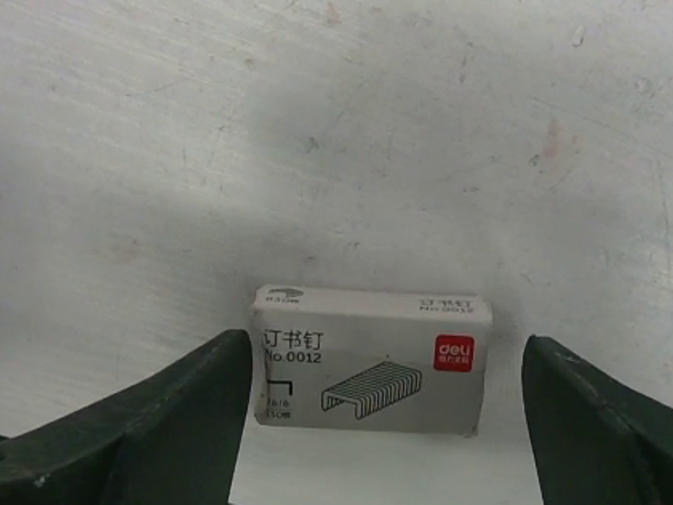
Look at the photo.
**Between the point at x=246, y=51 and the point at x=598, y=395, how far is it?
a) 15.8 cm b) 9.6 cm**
b

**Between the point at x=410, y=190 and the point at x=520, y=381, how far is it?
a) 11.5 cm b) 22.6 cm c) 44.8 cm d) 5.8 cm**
d

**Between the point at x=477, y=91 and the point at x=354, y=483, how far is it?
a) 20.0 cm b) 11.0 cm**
b

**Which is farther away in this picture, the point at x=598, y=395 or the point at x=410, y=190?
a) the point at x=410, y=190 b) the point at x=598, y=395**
a

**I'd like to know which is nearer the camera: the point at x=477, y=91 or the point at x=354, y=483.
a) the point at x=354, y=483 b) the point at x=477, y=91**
b

